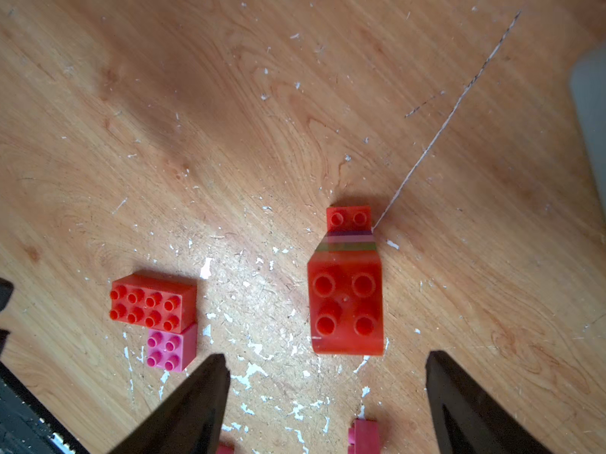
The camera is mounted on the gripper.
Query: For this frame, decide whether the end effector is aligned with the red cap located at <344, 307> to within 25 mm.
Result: Yes.
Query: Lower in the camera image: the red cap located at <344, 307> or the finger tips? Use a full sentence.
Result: In the camera image, the finger tips appear lower than the red cap located at <344, 307>.
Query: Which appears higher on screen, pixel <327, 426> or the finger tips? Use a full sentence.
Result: In the photo, the finger tips appear higher than pixel <327, 426>.
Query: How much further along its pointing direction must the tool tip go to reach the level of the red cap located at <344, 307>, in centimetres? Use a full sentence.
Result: Depth-wise, along the approach, the red cap located at <344, 307> lies in front of the fingers by 1.7 cm.
